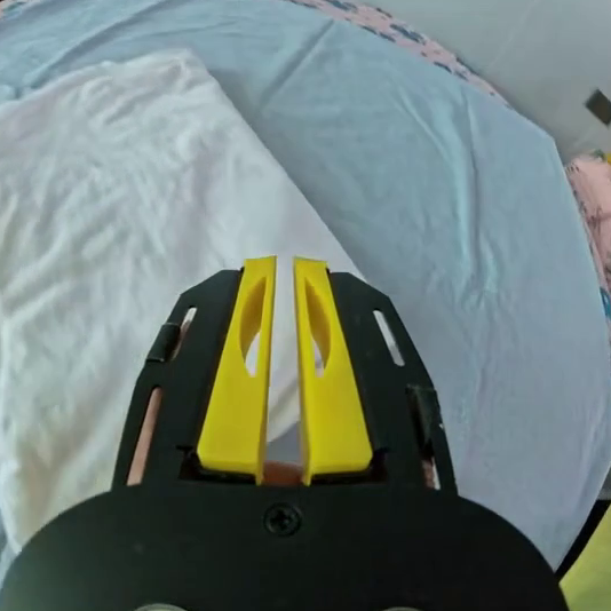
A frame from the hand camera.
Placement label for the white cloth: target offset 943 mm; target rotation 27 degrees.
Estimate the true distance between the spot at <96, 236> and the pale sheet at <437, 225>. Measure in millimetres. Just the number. 401
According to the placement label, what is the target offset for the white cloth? The target offset for the white cloth is 943 mm.
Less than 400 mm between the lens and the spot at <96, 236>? yes
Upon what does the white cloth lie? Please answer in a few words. On the light blue fabric
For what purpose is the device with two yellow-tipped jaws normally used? It is normally used for grasping and holding objects.
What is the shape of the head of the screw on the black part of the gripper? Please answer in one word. Round
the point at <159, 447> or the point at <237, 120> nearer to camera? point at <159, 447>
